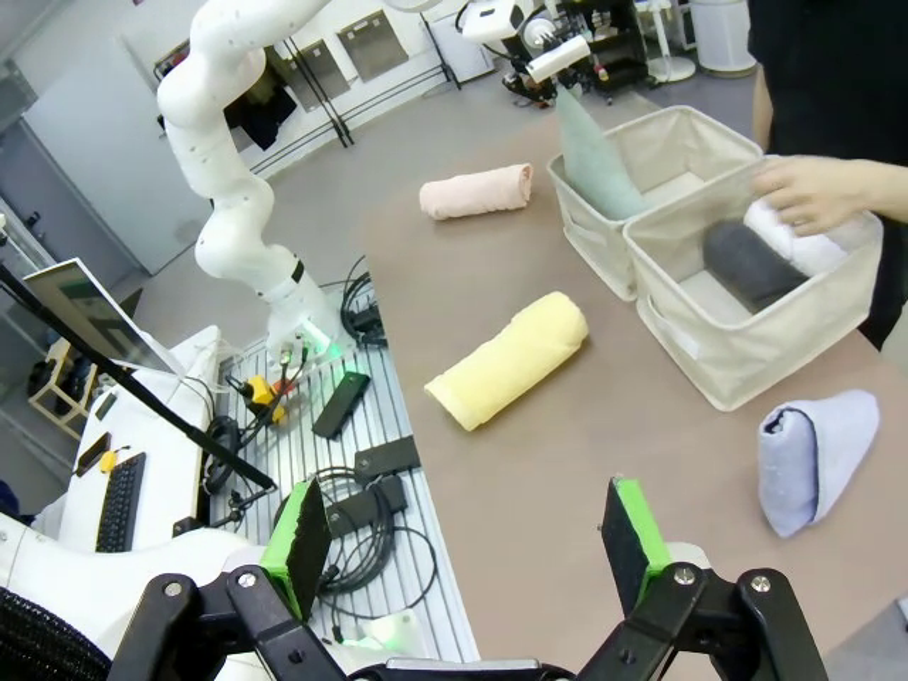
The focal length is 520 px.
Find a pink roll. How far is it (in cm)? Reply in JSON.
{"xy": [497, 190], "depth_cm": 92.8}
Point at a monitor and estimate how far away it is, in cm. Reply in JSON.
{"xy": [67, 290], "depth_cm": 92.6}
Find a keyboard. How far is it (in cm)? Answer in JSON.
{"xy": [124, 485], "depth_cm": 98.2}
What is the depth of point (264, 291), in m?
1.023
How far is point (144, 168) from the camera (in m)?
3.599
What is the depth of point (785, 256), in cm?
57.1
